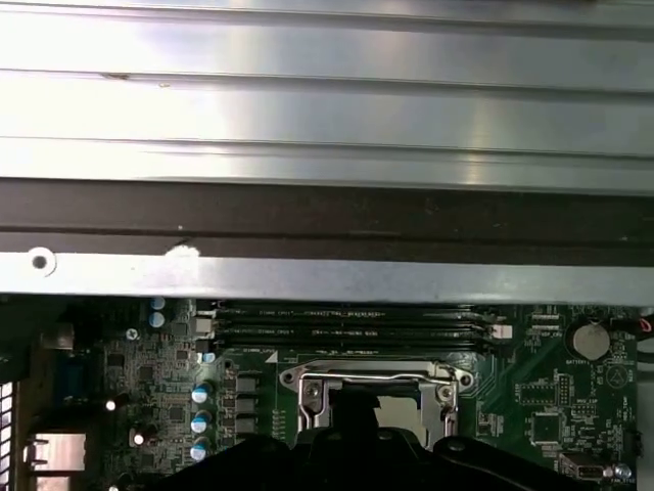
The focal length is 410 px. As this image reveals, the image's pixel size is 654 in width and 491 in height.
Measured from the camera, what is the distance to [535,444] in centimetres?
21.6

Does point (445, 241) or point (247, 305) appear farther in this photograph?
point (247, 305)

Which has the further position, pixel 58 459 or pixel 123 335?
pixel 123 335

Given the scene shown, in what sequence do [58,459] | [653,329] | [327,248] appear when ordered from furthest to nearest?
[653,329]
[58,459]
[327,248]

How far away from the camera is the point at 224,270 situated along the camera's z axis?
66 mm

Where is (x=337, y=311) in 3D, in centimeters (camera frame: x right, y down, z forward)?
(0.6, 3.2, 21.3)

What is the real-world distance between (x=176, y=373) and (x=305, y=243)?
17.5cm

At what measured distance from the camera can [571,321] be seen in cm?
21.8

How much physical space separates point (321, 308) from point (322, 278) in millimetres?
147

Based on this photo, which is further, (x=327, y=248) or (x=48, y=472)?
(x=48, y=472)

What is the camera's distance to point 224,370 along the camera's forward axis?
21.1cm

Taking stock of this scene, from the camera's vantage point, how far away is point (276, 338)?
0.212m

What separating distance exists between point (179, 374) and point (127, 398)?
29 millimetres

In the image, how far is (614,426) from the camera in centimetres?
21.8

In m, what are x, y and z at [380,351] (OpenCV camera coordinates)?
(0.028, 0.053, 0.213)

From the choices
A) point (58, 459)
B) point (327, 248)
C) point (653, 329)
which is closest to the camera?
point (327, 248)

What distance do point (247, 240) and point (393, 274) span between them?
0.97 inches

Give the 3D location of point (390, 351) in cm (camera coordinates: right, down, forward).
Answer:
(3.4, 5.3, 21.3)

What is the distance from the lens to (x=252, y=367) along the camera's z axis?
0.694ft

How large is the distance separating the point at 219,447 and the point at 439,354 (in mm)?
126

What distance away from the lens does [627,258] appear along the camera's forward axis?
68mm

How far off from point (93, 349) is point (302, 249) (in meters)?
0.192

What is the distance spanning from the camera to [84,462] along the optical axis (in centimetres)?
18.0
